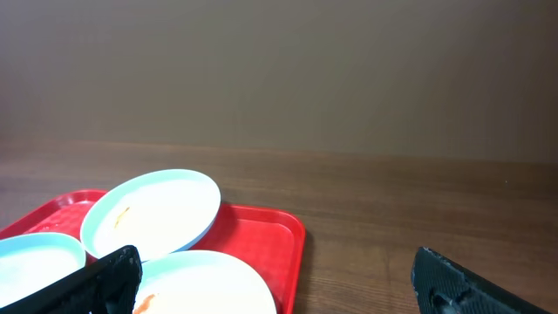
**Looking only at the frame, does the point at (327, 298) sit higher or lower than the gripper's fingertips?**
lower

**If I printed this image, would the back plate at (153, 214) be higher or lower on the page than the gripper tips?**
higher

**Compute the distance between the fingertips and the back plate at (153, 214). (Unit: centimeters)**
37.7 centimetres

